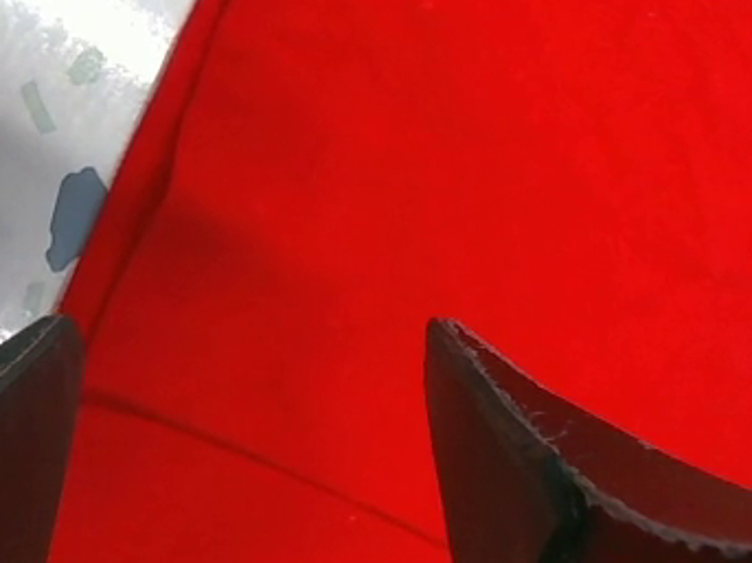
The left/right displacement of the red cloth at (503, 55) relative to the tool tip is six centimetres to the right.
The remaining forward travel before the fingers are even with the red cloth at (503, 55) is nine centimetres.
